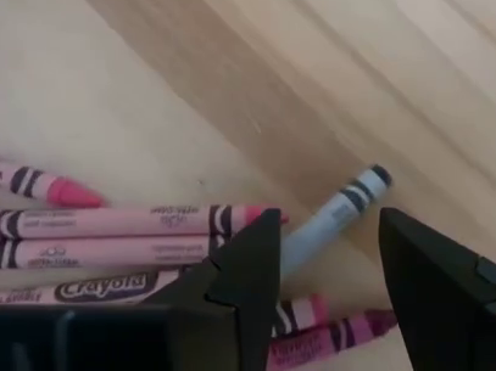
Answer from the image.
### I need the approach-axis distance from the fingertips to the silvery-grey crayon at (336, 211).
Roughly 0.4 inches

